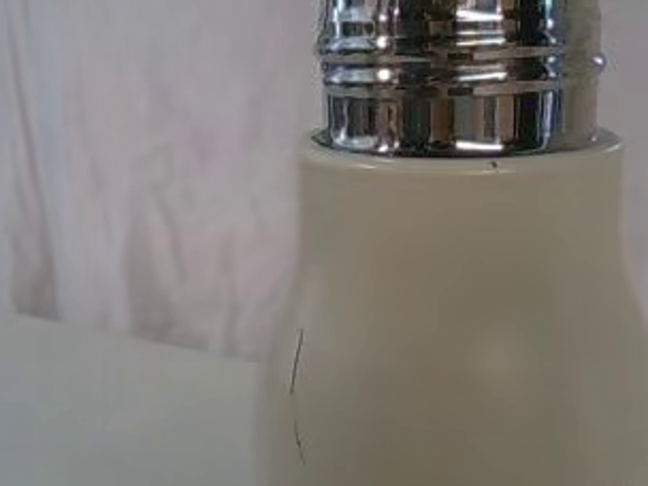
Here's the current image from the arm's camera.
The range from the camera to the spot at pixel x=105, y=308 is seventy-six centimetres.
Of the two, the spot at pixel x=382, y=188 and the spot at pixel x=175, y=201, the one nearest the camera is the spot at pixel x=382, y=188.
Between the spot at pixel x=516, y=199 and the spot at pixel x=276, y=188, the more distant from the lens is the spot at pixel x=276, y=188.
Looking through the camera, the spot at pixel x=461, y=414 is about eleven centimetres away.
